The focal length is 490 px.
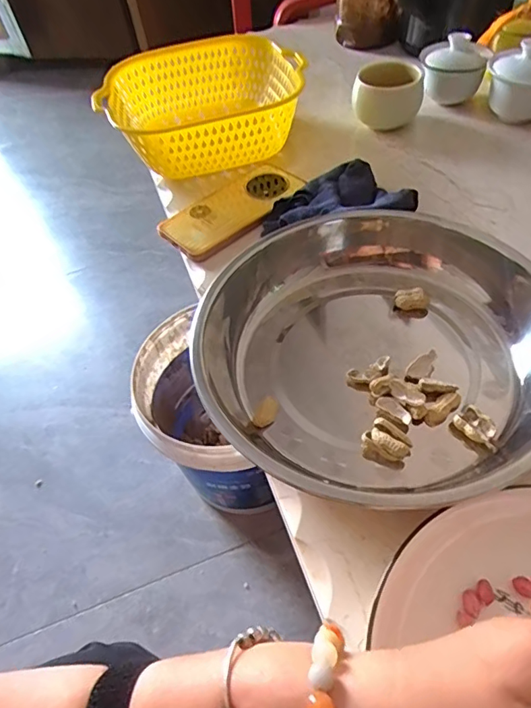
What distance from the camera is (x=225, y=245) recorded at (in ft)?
1.659

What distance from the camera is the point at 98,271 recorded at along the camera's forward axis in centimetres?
123.7

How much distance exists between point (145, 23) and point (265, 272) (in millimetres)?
1966

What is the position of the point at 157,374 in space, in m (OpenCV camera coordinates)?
(-0.165, 0.031, 0.748)

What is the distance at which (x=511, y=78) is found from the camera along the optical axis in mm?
564

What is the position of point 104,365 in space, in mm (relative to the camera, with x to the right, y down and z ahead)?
(-343, 24, 1043)

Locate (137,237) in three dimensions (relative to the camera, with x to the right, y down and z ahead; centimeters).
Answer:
(-35.3, -32.1, 135.4)

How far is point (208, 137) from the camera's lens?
0.535 metres

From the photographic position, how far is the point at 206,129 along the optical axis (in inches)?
20.70

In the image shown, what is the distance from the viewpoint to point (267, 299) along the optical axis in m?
0.435

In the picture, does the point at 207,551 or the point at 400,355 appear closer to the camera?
the point at 400,355

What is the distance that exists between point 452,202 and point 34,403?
855mm

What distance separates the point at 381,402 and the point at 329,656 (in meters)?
0.202

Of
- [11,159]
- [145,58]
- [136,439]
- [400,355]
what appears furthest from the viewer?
[11,159]

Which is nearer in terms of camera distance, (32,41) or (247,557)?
(247,557)

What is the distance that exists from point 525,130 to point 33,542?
0.944 metres

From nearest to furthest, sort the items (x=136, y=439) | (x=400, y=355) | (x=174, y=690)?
(x=174, y=690)
(x=400, y=355)
(x=136, y=439)

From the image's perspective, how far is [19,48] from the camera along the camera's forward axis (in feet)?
6.525

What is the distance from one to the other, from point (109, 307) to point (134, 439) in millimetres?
391

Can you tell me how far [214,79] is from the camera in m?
0.684

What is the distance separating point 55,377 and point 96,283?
0.893 ft

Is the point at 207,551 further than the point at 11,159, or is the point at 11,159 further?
the point at 11,159

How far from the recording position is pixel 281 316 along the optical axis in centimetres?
43.9
